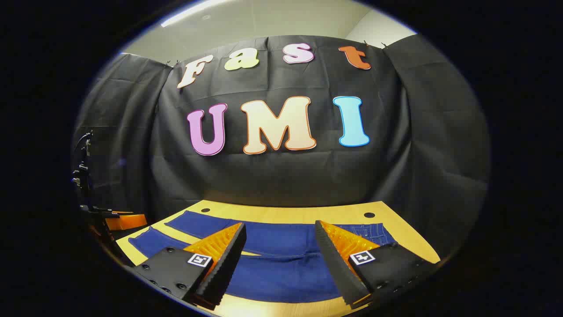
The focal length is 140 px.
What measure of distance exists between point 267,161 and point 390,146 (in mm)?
696

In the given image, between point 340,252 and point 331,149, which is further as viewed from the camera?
point 331,149

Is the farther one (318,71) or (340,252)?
(318,71)

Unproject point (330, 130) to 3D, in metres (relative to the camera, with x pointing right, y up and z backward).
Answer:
(0.241, 0.172, -0.644)

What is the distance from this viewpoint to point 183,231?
1.306 ft

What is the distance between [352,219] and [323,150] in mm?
385

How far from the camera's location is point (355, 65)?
55.9cm

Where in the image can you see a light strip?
(193,12)

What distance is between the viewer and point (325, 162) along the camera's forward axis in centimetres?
66.5

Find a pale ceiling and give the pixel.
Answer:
(264,20)

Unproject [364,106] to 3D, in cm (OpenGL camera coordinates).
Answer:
(44.5, 34.0, -60.8)

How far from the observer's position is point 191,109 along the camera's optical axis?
625 mm

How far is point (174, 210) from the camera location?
2.302 feet

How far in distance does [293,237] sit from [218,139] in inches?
23.49

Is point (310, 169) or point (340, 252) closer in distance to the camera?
point (340, 252)

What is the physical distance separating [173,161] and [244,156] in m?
0.472

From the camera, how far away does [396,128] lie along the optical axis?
590 mm

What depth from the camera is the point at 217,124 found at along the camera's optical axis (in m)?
0.629

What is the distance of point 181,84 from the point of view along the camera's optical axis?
594mm
